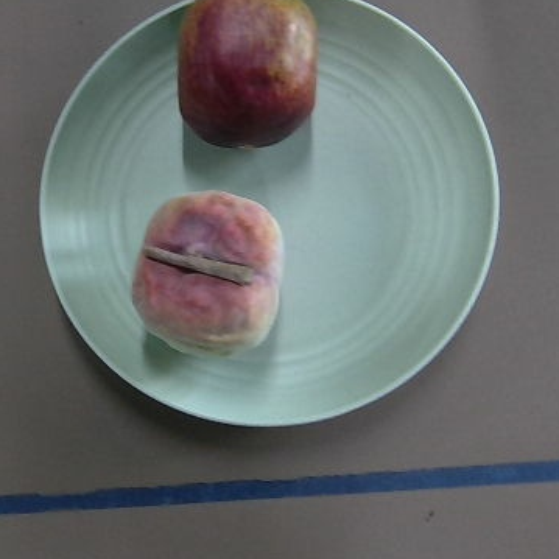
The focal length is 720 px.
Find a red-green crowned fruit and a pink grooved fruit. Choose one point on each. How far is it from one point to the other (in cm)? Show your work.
Red-green crowned fruit: at (246, 61), depth: about 32.5 cm
Pink grooved fruit: at (207, 271), depth: about 31.5 cm
Difference across the image: about 9.7 cm
Depth difference = 32.5 - 31.5 = 1.0 cm
Total distance = sqrt(difference across the image^2 + depth difference^2) = sqrt(9.7^2 + 1.0^2) = 9.8 cm
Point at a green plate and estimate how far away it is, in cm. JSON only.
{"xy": [397, 218], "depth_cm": 37.4}
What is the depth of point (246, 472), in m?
0.371
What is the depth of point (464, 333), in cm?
36.9
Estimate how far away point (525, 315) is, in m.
0.367
